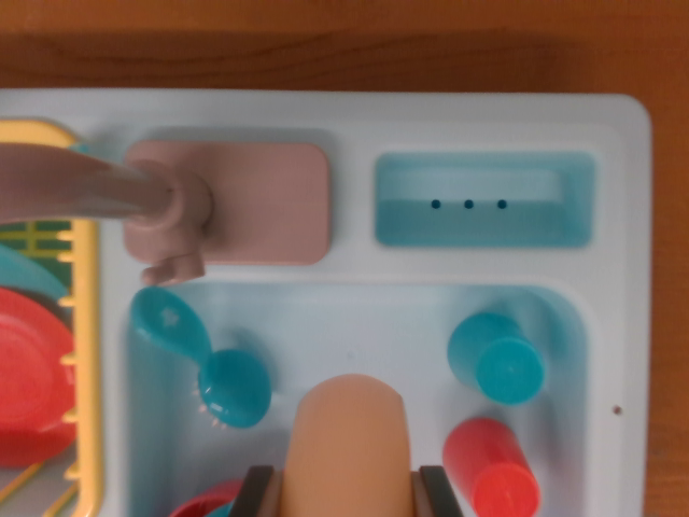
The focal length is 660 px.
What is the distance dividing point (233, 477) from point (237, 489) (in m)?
0.03

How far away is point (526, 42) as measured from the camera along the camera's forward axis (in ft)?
1.22

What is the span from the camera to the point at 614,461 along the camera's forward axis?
284mm

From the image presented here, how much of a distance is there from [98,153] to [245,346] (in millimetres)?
122

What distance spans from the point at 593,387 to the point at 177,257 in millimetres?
181

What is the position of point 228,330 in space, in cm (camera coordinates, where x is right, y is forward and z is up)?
(-6.3, 34.4, -3.4)

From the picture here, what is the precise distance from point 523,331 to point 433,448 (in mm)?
78

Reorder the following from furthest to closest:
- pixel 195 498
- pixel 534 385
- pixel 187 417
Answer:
pixel 187 417 → pixel 195 498 → pixel 534 385

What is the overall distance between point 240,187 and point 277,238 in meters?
0.03

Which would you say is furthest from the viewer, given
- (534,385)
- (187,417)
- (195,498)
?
(187,417)

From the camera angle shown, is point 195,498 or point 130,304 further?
point 195,498

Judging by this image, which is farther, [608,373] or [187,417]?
[187,417]

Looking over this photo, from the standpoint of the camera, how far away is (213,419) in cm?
34.7

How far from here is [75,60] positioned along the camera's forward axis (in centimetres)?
37.8

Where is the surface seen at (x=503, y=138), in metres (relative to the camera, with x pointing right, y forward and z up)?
(0.065, 0.278, 0.054)

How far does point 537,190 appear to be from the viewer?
31.8 centimetres

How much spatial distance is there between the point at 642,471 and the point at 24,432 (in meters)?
0.30

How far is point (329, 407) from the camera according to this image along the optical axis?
16.2cm

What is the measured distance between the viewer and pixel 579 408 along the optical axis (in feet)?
0.96

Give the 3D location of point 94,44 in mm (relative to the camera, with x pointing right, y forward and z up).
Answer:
(-145, 377, 126)

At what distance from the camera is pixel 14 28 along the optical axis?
0.38 metres

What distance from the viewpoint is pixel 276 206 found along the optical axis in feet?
0.87

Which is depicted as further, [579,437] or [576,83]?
[576,83]
